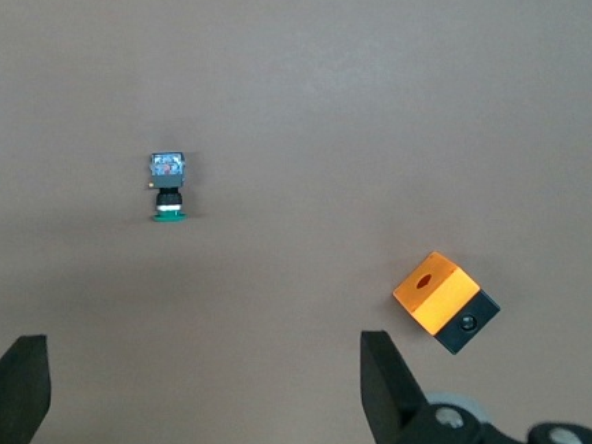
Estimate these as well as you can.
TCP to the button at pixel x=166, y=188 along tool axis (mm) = 431
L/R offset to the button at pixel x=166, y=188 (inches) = 2.7 left
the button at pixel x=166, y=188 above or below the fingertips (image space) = above
